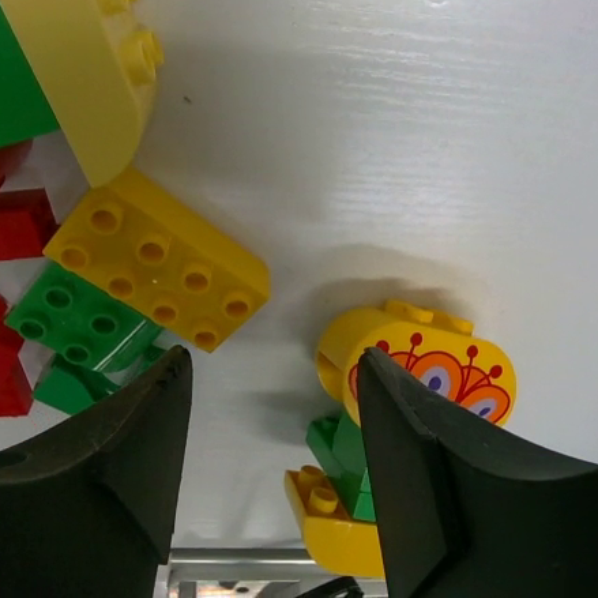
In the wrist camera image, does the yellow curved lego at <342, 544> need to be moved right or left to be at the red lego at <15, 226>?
Left
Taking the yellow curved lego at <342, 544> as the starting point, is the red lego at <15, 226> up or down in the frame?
Up
